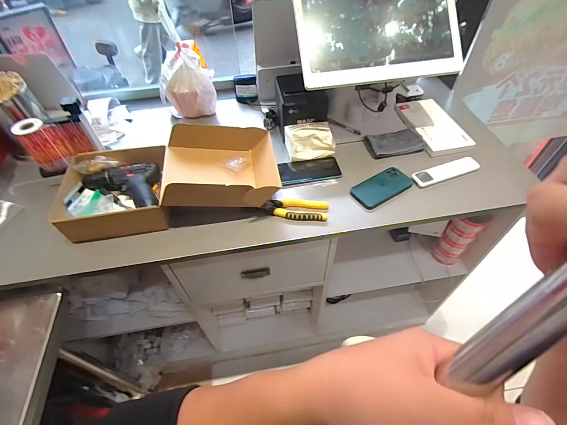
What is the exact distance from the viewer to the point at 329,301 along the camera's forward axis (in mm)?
1271

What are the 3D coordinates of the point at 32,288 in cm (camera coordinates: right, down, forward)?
(-61.8, 18.8, 74.3)

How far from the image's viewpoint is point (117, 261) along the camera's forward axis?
2.775 ft

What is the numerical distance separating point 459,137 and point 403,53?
27.0 centimetres

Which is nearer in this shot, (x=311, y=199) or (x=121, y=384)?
(x=311, y=199)

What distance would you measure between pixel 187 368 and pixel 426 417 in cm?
130.9

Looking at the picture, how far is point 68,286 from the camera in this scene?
0.791 m

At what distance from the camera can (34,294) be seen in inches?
29.20

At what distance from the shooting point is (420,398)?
0.445 ft

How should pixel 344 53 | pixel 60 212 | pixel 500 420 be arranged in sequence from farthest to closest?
pixel 344 53
pixel 60 212
pixel 500 420

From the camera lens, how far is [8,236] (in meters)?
0.714

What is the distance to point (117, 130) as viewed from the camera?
908 millimetres

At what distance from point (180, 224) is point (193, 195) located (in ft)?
0.388

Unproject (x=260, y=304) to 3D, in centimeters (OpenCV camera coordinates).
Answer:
(-8.4, 34.6, 113.4)

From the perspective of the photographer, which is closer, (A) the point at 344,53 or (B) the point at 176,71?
(A) the point at 344,53

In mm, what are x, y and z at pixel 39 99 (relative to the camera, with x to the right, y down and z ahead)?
(-682, -315, 865)

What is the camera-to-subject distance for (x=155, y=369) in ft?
3.784

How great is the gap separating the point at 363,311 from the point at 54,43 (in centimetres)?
267.6

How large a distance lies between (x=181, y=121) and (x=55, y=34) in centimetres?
199.3

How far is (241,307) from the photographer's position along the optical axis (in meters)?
1.152

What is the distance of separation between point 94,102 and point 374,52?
0.797m

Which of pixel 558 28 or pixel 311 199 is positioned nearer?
pixel 311 199

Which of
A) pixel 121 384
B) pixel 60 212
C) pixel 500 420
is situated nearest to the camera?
pixel 500 420
